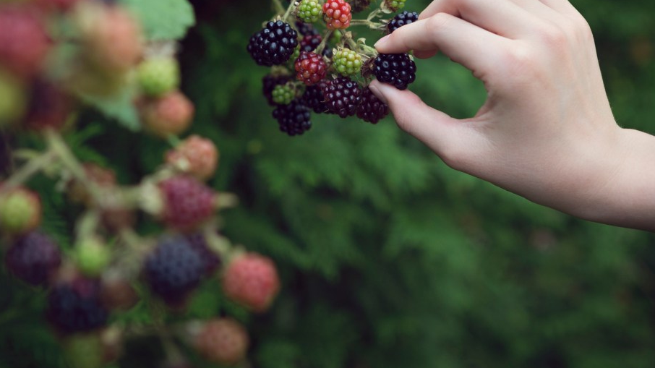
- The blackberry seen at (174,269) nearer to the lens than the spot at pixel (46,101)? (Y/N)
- N
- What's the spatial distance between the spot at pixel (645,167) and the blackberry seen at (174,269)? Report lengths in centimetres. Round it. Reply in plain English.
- The straight-line distance between the spot at pixel (645,167) and the blackberry seen at (174,269) is 24cm.
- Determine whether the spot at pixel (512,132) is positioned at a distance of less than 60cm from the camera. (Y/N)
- Y
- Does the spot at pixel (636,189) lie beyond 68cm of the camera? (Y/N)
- N
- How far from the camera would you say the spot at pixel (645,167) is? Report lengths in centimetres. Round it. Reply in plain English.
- In this image, the depth of the spot at pixel (645,167) is roughly 37cm.
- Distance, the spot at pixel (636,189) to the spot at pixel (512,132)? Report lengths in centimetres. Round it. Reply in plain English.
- The real-world distance between the spot at pixel (636,189) and the spot at pixel (512,132) is approximately 8cm.
